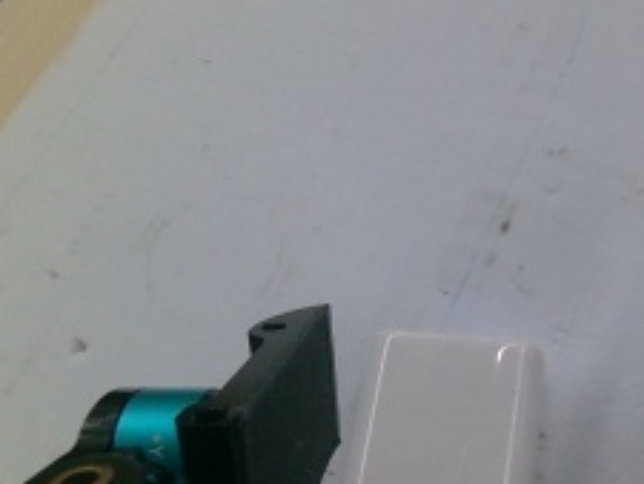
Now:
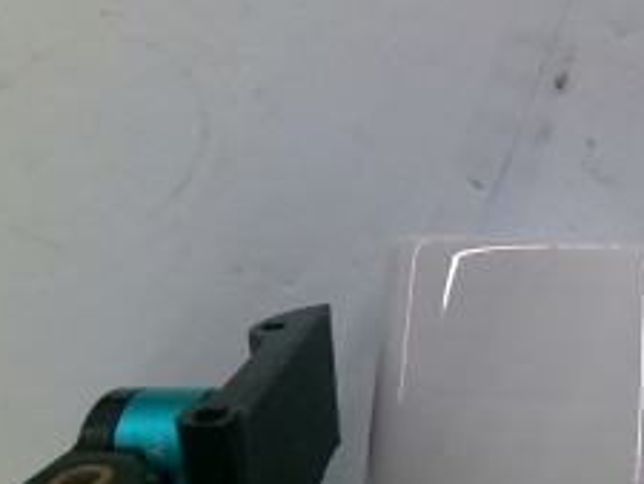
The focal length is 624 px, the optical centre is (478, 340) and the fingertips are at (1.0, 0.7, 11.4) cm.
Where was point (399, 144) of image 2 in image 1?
[398, 266]
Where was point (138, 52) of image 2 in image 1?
[246, 203]
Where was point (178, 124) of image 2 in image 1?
[266, 250]
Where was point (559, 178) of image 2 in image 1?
[497, 290]
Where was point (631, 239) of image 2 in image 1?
[537, 333]
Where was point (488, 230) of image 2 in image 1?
[447, 324]
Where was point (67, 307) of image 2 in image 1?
[192, 363]
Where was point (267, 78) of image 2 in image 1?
[322, 221]
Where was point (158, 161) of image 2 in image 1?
[252, 273]
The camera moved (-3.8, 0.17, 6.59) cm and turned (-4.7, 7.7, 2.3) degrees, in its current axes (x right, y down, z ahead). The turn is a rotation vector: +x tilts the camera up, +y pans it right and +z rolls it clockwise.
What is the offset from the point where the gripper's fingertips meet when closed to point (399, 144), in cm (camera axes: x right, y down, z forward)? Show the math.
In image 1: (398, 266)
Lens distortion: small
With the camera's turn undone = (398, 266) rotated by (4.7, -7.7, -2.3) degrees = (305, 216)
Parallax in x = 305 - 399 = -94 px
Pixels from centre = 305 - 478 = -173 px
Depth = (focal length · move right - pixels from centre · move ahead) / parallax = (624 · (-3.8) - (-173) · 6.59) / (-94) = (-2371.2 - (-1140.07)) / (-94) = -1231.13 / (-94) = 13.1 cm
Right of the camera = (x - centre x) · depth / focal length = (399 - 478) · 13.1 / 624 = -1.7 cm
Down from the camera = (y - centre y) · depth / focal length = (144 - 340) · 13.1 / 624 = -4.1 cm
From the fingertips = (right, down, depth) - fingertips = (-1.7, -4.1, 13.1) - (1.0, 0.7, 11.4) = (-2.7, -4.8, 1.7) cm
Between the fingers? no
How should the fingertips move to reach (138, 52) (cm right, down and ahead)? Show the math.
In image 1: (246, 203)
Lens distortion: small
With the camera's turn undone = (246, 203) rotated by (4.7, -7.7, -2.3) degrees = (131, 150)
Parallax in y = 150 - 52 = 98 px
Pixels from centre = 150 - 340 = -190 px
Depth = (focal length · move down - pixels from centre · move ahead) / parallax = (624 · 0.17 - (-190) · 6.59) / 98 = (106.08 - (-1252.1)) / 98 = 1358.18 / 98 = 13.9 cm
Right of the camera ≈ -7.7 cm
Down from the camera ≈ -6.5 cm
From the fingertips = (right, down, depth) - fingertips = (-7.7, -6.5, 13.9) - (1.0, 0.7, 11.4) = (-8.7, -7.2, 2.5) cm
Between the fingers? no
